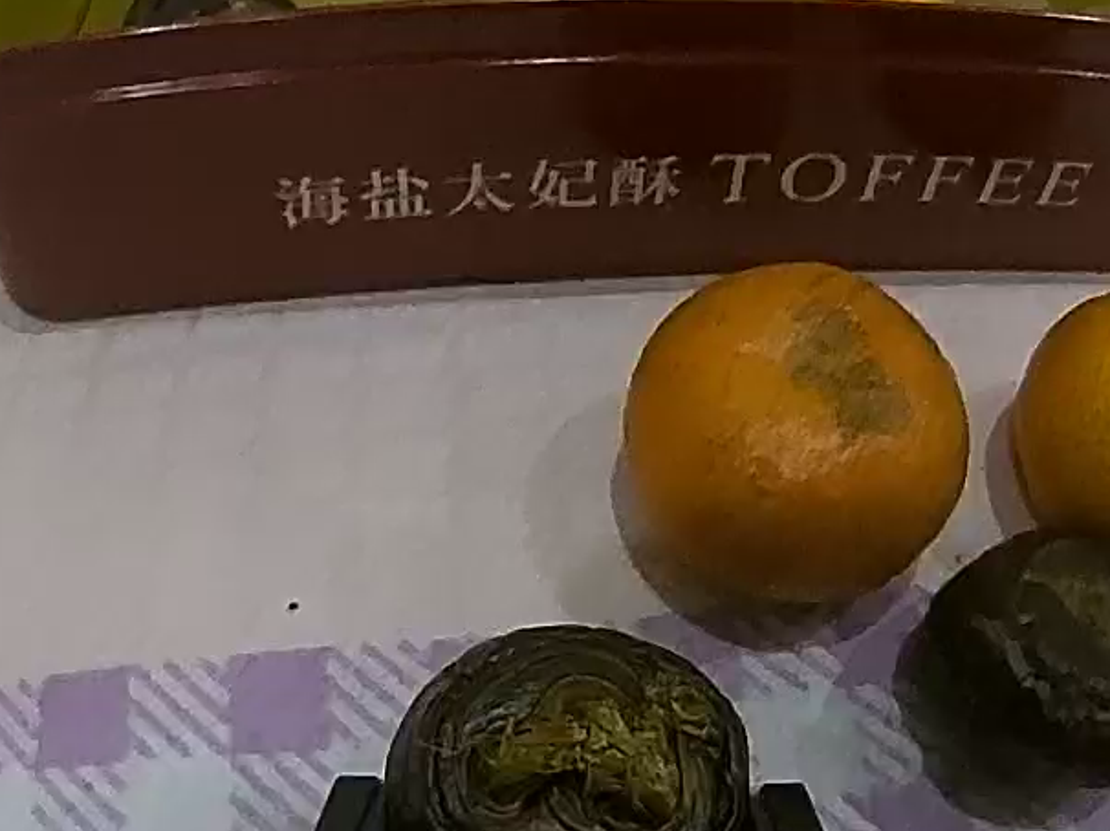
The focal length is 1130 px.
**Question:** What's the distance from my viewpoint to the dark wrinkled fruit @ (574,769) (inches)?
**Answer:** 4.2 in

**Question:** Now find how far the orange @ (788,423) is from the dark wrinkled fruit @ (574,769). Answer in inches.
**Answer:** 1.8 in

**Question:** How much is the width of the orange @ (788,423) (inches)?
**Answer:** 1.6 in

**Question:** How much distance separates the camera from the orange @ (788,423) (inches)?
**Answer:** 4.8 in

